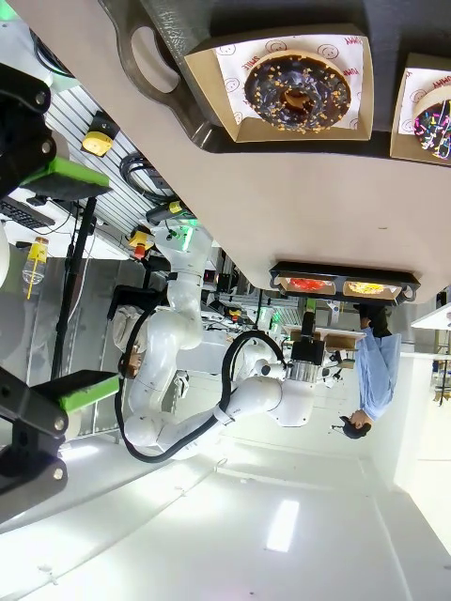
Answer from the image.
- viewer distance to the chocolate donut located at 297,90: 26 cm.
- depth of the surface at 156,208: 95 cm.
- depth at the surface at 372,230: 58 cm.
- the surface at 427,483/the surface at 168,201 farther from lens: The surface at 427,483.
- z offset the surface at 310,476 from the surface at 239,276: 112 cm.
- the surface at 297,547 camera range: 223 cm.
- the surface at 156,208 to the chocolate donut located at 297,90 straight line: 74 cm.
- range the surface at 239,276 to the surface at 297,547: 238 cm.
